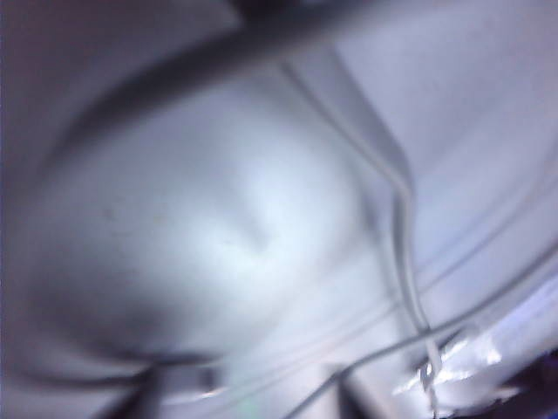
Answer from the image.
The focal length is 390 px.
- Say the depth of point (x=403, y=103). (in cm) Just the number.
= 7.6
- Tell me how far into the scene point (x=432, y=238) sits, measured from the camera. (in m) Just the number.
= 0.121
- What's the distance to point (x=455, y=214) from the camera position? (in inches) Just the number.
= 4.5
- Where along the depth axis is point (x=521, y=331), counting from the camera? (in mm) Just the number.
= 223
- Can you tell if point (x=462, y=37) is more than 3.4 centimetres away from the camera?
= Yes.
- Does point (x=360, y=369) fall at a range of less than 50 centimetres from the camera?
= Yes.
